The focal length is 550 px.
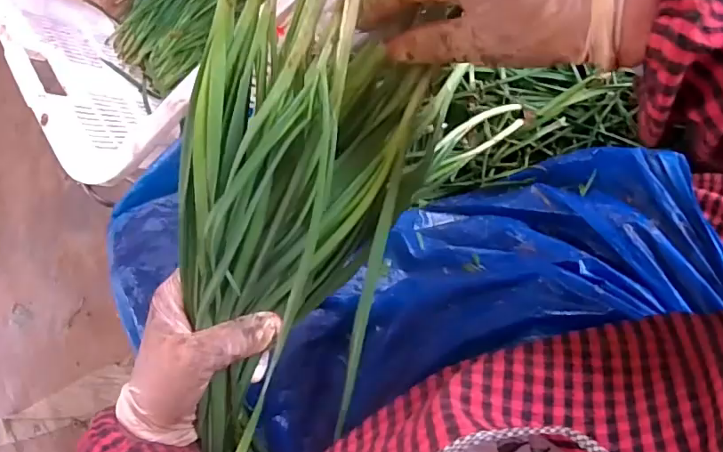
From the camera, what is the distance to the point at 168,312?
318mm

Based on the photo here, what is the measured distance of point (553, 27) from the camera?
19.9cm

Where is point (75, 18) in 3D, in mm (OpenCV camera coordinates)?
(-486, -354, 786)

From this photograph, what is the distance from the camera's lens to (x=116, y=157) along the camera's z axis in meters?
0.606

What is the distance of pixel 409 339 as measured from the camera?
0.403 metres

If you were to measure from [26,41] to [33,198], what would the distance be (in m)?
0.509

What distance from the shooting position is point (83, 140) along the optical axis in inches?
23.74

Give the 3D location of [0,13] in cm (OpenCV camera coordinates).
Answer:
(-52.6, -31.2, 62.1)

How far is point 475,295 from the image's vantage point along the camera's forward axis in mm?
385

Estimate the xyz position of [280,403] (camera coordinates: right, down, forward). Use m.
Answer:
(-0.066, 0.142, 0.420)

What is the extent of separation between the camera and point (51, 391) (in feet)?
3.403

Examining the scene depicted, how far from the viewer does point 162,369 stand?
300 millimetres

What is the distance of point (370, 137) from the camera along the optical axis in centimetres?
28.7

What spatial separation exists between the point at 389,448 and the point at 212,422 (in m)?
0.135
